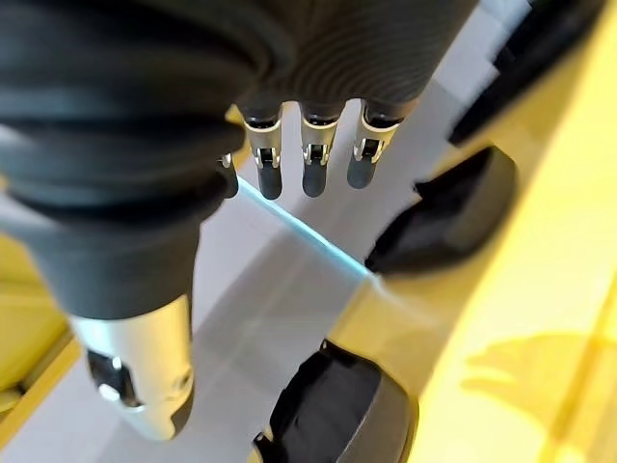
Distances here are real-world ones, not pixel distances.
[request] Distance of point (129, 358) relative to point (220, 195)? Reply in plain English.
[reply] Measured point to point, point (220, 195) and point (129, 358) are 5 cm apart.
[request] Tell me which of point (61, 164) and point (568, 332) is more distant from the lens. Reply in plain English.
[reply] Looking at point (61, 164) and point (568, 332), the one further back is point (568, 332).
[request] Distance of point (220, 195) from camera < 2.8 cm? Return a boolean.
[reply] false
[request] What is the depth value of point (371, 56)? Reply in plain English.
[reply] The image puts point (371, 56) at a depth of 8 cm.
